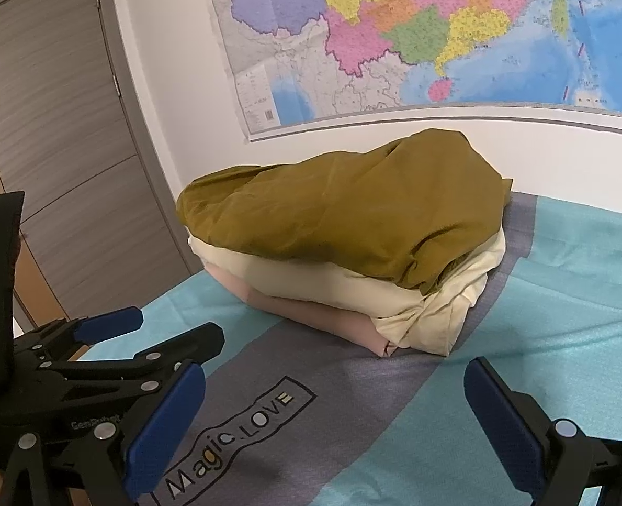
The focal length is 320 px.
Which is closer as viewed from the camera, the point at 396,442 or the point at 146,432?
the point at 146,432

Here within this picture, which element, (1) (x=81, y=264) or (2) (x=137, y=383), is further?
(1) (x=81, y=264)

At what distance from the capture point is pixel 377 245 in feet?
0.73

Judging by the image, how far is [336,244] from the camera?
24.1cm

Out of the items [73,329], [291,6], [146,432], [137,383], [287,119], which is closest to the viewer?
[146,432]

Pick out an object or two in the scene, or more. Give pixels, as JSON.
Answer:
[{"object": "grey door", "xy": [55, 153]}]

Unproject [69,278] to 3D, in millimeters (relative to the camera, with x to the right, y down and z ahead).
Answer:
(-1072, 89, 1148)

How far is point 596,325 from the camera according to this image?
0.612ft

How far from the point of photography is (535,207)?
307 millimetres

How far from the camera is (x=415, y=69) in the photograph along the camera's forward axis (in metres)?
0.36

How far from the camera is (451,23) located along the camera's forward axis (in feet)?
0.94

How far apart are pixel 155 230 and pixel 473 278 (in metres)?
1.45

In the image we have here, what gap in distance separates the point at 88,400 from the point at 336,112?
520mm

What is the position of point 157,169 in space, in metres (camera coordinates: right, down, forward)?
(-0.702, -0.386, 1.335)

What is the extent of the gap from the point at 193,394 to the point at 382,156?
0.28 meters

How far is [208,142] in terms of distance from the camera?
3.085 ft

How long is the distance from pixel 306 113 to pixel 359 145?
0.13 metres

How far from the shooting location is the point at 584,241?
10.17 inches
